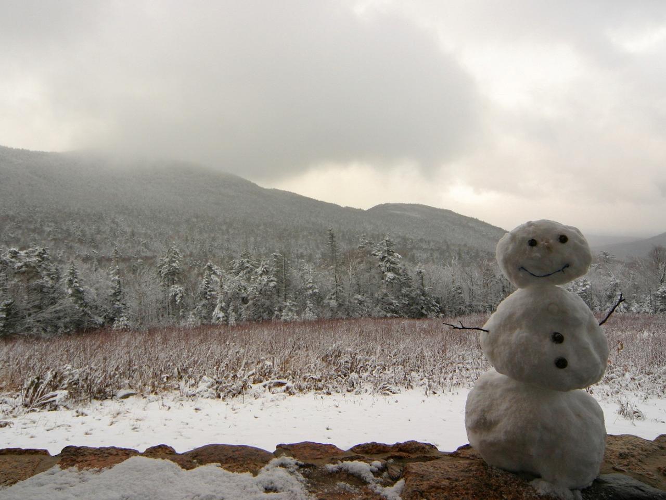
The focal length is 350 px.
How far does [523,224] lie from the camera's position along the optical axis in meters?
2.14

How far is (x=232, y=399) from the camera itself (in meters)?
5.90

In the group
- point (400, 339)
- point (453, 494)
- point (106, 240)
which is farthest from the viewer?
point (106, 240)

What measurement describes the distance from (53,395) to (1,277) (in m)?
23.2

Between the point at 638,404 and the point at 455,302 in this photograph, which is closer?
the point at 638,404

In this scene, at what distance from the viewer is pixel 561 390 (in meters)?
1.93

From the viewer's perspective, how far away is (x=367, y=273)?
1442 inches

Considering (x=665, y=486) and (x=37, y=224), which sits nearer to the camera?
(x=665, y=486)

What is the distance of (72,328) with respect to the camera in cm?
2538

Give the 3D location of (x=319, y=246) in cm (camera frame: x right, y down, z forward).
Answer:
(-306, -86, 7819)

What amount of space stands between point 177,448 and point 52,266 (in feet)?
99.6

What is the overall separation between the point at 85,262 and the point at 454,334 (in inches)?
2328

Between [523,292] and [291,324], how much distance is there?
17.4m

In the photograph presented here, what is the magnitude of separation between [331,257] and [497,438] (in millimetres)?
50420

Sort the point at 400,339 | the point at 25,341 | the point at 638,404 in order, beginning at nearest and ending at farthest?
the point at 638,404, the point at 400,339, the point at 25,341

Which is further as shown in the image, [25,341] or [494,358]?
[25,341]

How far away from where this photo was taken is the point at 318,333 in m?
13.0

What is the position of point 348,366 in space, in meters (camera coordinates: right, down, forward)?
(0.34, 2.50, 7.59)

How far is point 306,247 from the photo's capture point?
75.5 meters

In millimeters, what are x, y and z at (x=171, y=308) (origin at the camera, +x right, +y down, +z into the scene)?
(-17171, 6186, 37625)

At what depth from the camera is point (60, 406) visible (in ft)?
17.1

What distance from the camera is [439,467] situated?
7.53 feet

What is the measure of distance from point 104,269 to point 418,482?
57732mm
